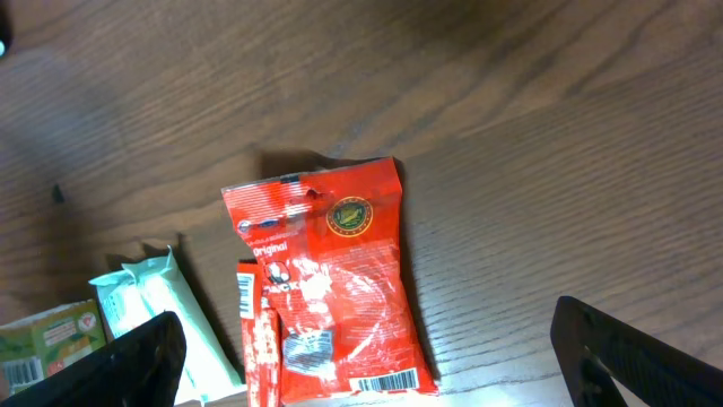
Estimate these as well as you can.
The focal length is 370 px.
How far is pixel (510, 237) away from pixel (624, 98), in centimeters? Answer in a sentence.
distance from pixel (510, 237) to pixel (624, 98) is roughly 10.4 cm

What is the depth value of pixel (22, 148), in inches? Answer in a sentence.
Pixel (22, 148) sits 12.6 in from the camera.

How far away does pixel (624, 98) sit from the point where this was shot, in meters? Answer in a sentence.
Measured from the camera, pixel (624, 98) is 0.212 m away.

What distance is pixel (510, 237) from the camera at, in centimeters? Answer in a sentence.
In this image, the depth of pixel (510, 237) is roughly 23.3 cm.

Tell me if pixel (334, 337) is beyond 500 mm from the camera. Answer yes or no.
No.

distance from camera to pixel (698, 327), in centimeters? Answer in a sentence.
The range from the camera to pixel (698, 327) is 21.3 cm.

